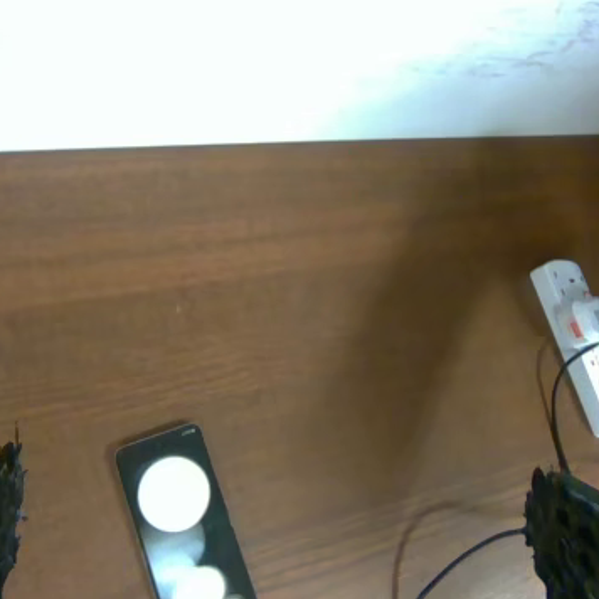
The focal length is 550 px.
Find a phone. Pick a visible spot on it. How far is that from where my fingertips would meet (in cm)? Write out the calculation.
Where the fingertips would meet: at (280, 497), depth ≈ 9.5 cm
Phone: at (192, 556), depth ≈ 42.2 cm
Ahead = object depth - fingertip depth = 42.2 - 9.5 = 32.7 cm
Right of the fingertips ≈ -7.1 cm
Down from the fingertips ≈ 16.1 cm
Straight-line distance = sqrt(ahead^2 + right^2 + down^2) = sqrt(32.7^2 + (-7.1)^2 + 16.1^2) = 37.1 cm
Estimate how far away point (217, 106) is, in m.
0.516
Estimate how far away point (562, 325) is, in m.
0.621
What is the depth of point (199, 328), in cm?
49.4
